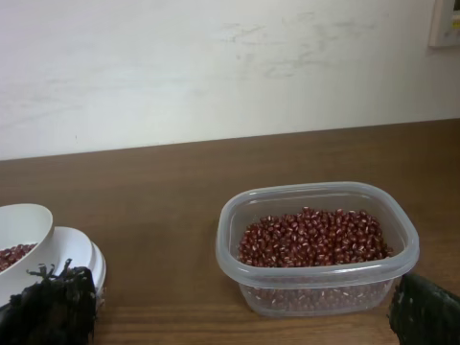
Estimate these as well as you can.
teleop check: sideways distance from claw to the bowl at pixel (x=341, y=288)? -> 7.1 centimeters right
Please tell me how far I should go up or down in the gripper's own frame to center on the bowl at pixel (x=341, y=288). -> 10.9 centimeters down
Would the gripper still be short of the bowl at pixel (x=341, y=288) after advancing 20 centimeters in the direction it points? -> no
